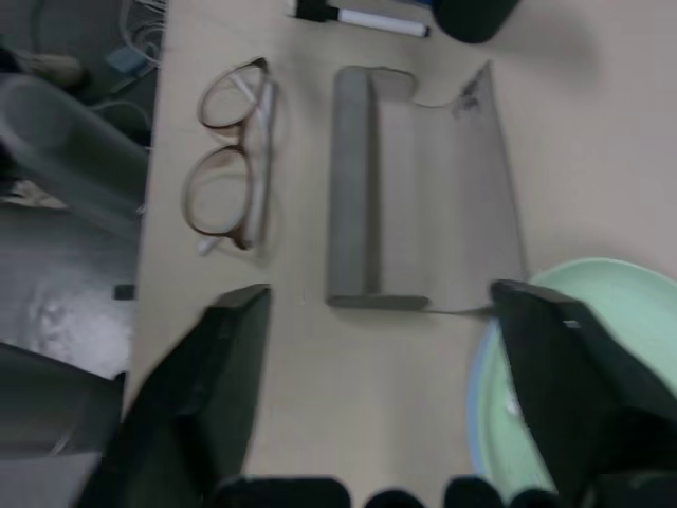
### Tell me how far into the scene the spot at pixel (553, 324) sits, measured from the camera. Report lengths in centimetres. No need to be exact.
Roughly 8 centimeters from the viewpoint.

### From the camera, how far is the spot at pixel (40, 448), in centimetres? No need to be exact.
About 38 centimeters.

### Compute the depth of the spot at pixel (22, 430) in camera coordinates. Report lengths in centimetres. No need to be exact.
Depth: 36 centimeters.

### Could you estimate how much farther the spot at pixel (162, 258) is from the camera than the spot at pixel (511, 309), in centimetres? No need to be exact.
The spot at pixel (162, 258) sits 13 centimeters further back.

